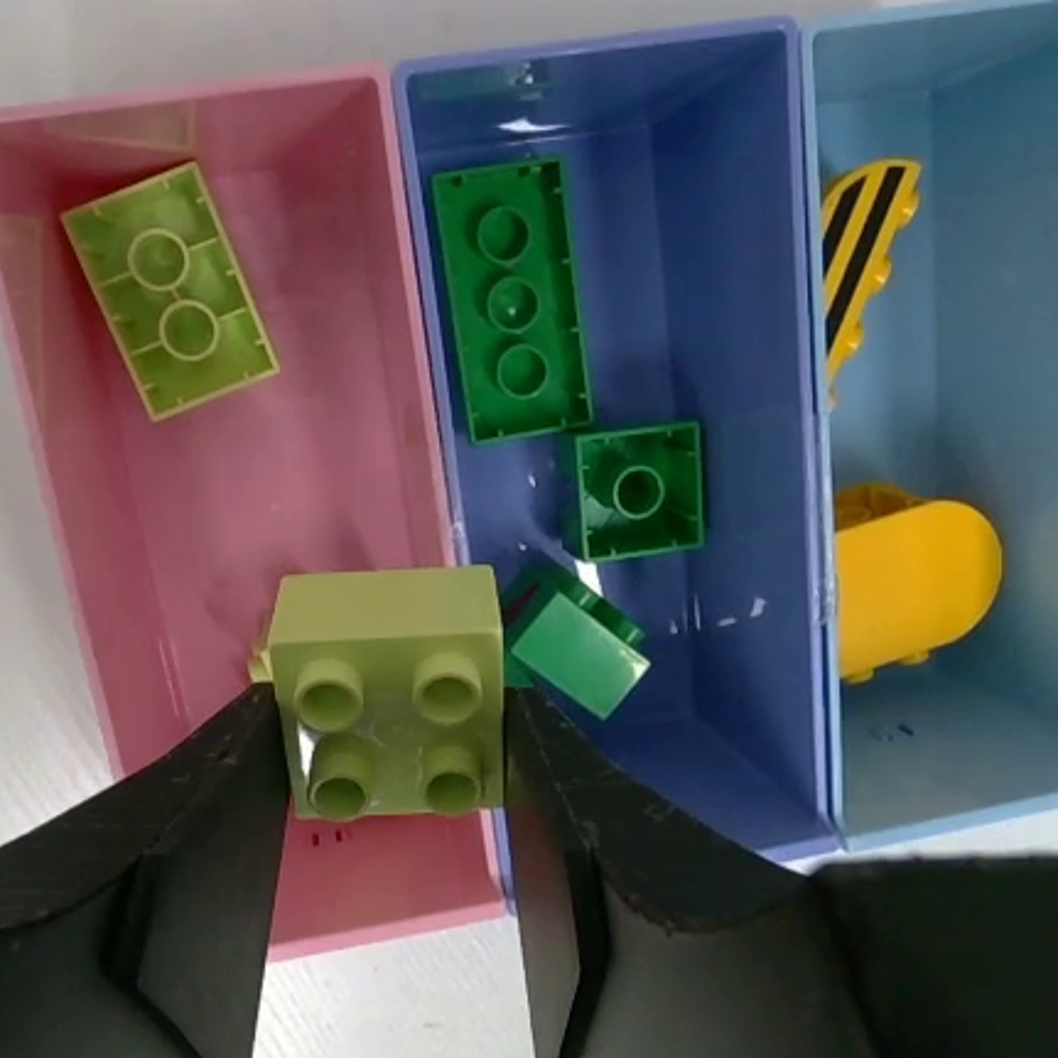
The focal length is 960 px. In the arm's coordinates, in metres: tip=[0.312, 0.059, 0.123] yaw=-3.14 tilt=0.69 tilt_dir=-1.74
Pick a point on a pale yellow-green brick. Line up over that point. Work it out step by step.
Pale yellow-green brick: at (386, 691)
Spot straight below the gripper: (391, 707)
Offset right in the image ≈ -0.002 m
Offset up in the image ≈ 0.006 m
Image right, in the arm's axes = (cos(yaw), sin(yaw)) = (cos(-3.14), sin(-3.14)) = (-1.000, -0.002)
Image up, in the arm's axes = (-sin(yaw), cos(yaw)) = (0.002, -1.000)
Move = offset right × image right + offset up × image up = -0.002 × (-1.000, -0.002) + 0.006 × (0.002, -1.000) = (0.002, -0.006) m
Goal = tip + move = (0.312, 0.059) + (0.002, -0.006) = (0.314, 0.053) m
Distance to move = √(0.002² + (-0.006)²) = 0.006 m
Lined up before the move (within 0.02 m)? 0.006 < 0.02, so yes
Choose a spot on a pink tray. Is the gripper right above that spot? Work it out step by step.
Pink tray: at (303, 470)
Spot straight below the gripper: (391, 707)
Offset right in the image ≈ -0.011 m
Offset up in the image ≈ 0.029 m
Image right, in the arm's axes = (cos(yaw), sin(yaw)) = (cos(-3.14), sin(-3.14)) = (-1.000, -0.002)
Image up, in the arm's axes = (-sin(yaw), cos(yaw)) = (0.002, -1.000)
Move = offset right × image right + offset up × image up = -0.011 × (-1.000, -0.002) + 0.029 × (0.002, -1.000) = (0.011, -0.029) m
Goal = tip + move = (0.312, 0.059) + (0.011, -0.029) = (0.323, 0.030) m
Distance to move = √(0.011² + (-0.029)²) = 0.031 m
Lined up (within 0.02 m)? 0.031 ≥ 0.02, so no
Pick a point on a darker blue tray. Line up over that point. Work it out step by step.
Darker blue tray: at (730, 295)
Spot straight below the gripper: (391, 707)
Offset right in the image ≈ 0.082 m
Offset up in the image ≈ 0.069 m
Image right, in the arm's axes = (cos(yaw), sin(yaw)) = (cos(-3.14), sin(-3.14)) = (-1.000, -0.002)
Image up, in the arm's axes = (-sin(yaw), cos(yaw)) = (0.002, -1.000)
Move = offset right × image right + offset up × image up = 0.082 × (-1.000, -0.002) + 0.069 × (0.002, -1.000) = (-0.082, -0.069) m
Goal = tip + move = (0.312, 0.059) + (-0.082, -0.069) = (0.230, -0.010) m
Distance to move = √((-0.082)² + (-0.069)²) = 0.107 m
Lined up before the move (within 0.02 m)? 0.107 ≥ 0.02, so no
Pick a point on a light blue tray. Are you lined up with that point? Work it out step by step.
Light blue tray: at (1037, 322)
Spot straight below the gripper: (391, 707)
Offset right in the image ≈ 0.158 m
Offset up in the image ≈ 0.064 m
Image right, in the arm's axes = (cos(yaw), sin(yaw)) = (cos(-3.14), sin(-3.14)) = (-1.000, -0.002)
Image up, in the arm's axes = (-sin(yaw), cos(yaw)) = (0.002, -1.000)
Move = offset right × image right + offset up × image up = 0.158 × (-1.000, -0.002) + 0.064 × (0.002, -1.000) = (-0.158, -0.064) m
Goal = tip + move = (0.312, 0.059) + (-0.158, -0.064) = (0.154, -0.005) m
Distance to move = √((-0.158)² + (-0.064)²) = 0.170 m
Lined up (within 0.02 m)? 0.170 ≥ 0.02, so no
